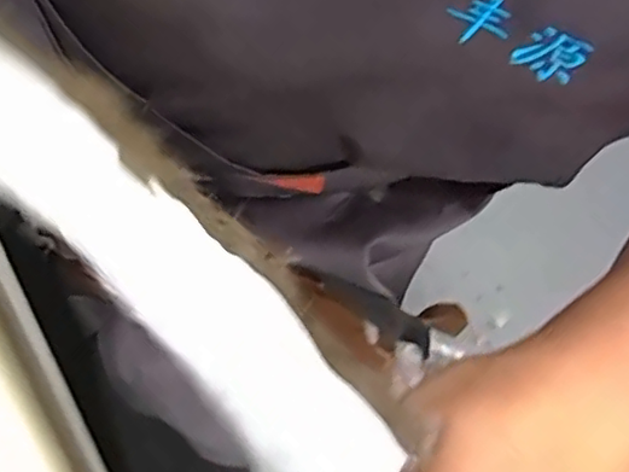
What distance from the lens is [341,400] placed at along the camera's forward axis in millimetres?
210

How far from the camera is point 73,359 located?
1.566 ft

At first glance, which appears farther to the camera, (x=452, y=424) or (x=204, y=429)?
(x=204, y=429)

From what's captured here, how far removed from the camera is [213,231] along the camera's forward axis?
0.209 meters

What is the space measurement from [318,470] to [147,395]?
0.813 feet

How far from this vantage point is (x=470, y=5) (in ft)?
0.634

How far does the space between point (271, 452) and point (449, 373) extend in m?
0.070

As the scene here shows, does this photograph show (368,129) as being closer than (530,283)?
Yes

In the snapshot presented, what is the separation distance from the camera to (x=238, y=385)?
207 mm

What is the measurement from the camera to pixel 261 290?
0.210 metres

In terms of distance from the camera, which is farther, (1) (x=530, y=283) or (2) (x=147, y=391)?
(1) (x=530, y=283)

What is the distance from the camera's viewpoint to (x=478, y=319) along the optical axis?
114.0cm

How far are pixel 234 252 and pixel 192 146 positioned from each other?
167mm

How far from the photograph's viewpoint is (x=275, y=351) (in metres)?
0.208

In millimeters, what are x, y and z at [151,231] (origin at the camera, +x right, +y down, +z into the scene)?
(-49, -1, 205)

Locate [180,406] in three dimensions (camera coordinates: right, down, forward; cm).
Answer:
(-8.3, 10.2, 43.7)

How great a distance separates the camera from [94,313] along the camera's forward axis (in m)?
0.514

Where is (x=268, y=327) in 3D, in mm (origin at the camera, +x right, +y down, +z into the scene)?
(-14, 26, 209)

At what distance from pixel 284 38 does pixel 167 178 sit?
60 millimetres

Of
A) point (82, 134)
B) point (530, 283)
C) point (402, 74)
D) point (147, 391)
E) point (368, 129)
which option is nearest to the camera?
point (82, 134)

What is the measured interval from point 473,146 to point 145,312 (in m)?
0.124

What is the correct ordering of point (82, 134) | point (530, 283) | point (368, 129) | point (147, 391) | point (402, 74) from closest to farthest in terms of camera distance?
point (82, 134), point (402, 74), point (368, 129), point (147, 391), point (530, 283)
